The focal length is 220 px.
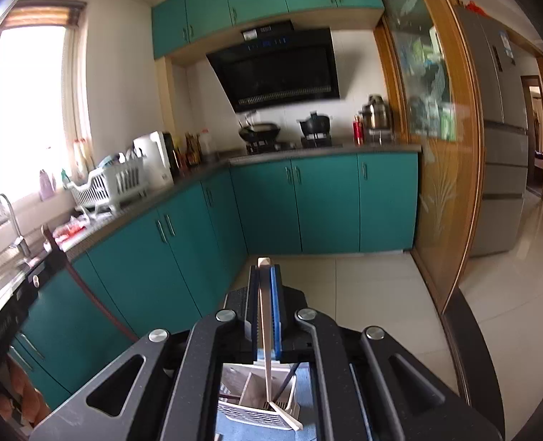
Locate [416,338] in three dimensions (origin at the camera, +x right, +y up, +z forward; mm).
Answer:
(730, -593, 809)

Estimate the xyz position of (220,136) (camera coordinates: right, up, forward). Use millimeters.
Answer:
(-471, 770, 1893)

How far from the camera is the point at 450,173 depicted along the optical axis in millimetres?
816

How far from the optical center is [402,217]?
133.8 cm

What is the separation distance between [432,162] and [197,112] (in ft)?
6.460

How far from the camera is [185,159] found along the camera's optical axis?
1.573 metres

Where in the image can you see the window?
(36,106)

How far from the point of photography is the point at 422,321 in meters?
0.886

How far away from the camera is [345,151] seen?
1256 millimetres

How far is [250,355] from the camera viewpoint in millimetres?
68

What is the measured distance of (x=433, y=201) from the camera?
3.453 feet

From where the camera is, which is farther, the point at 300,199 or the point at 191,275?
the point at 300,199

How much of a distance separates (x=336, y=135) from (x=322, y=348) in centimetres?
186.8

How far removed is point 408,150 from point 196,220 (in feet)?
4.374

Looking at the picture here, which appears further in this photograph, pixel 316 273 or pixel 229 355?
pixel 316 273

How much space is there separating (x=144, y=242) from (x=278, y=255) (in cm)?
109.7

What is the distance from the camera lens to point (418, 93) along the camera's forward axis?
39.29 inches

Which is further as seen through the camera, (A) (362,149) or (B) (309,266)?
(B) (309,266)
